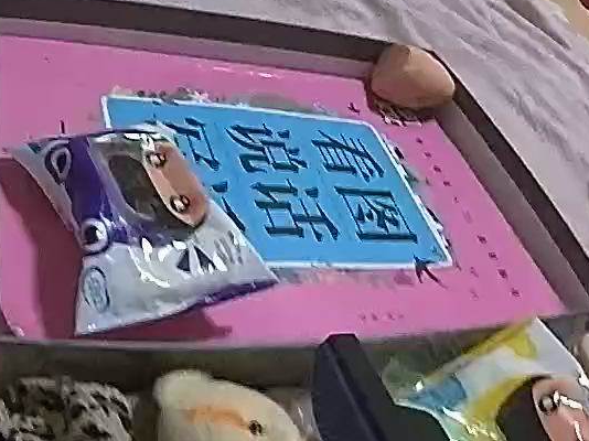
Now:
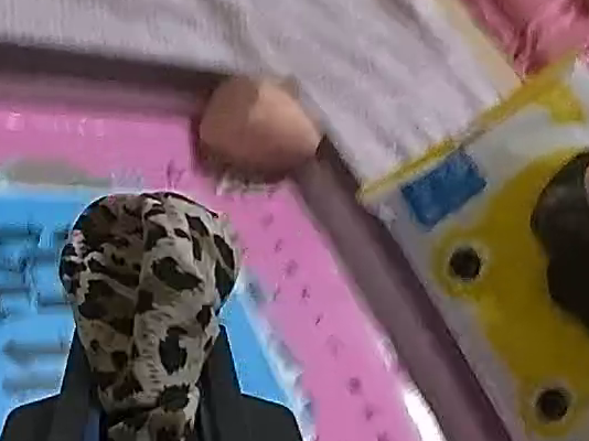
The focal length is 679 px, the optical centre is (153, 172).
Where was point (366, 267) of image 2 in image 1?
[491, 170]
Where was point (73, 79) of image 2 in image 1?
[283, 46]
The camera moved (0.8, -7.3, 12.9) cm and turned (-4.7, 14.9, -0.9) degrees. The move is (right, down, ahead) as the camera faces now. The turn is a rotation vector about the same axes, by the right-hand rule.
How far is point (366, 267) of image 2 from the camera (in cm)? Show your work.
Same point in image 1: (491, 170)
Lens distortion: too large to triangulate
Depth by eye ≈ 28.3 cm
